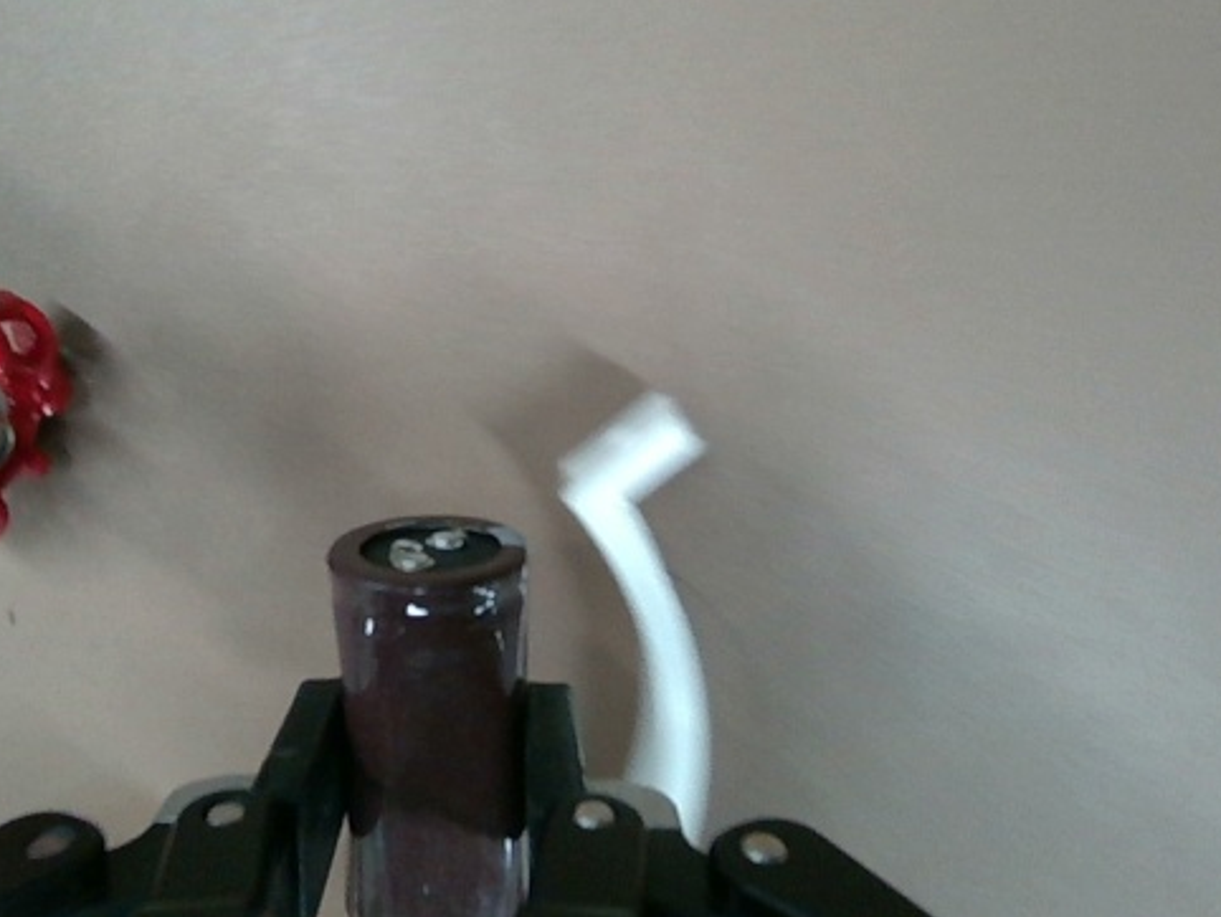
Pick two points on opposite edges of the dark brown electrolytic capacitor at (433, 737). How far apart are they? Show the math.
Physical size ≈ 2.6 cm
Edge pixels: (348, 737), (520, 737)
Size in the image = 520 - 348 = 172 px
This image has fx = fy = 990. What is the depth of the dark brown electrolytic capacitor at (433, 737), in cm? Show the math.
Distance = focal length * physical size / size in the image = 990 * 2.6 / 172 = 15.0 cm
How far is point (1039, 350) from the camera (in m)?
0.20
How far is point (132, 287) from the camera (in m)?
0.20
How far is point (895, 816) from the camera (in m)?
0.22
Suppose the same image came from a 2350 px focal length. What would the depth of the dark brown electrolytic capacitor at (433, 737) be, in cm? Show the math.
Distance = focal length * physical size / size in the image = 2350 * 2.6 / 172 = 35.5 cm
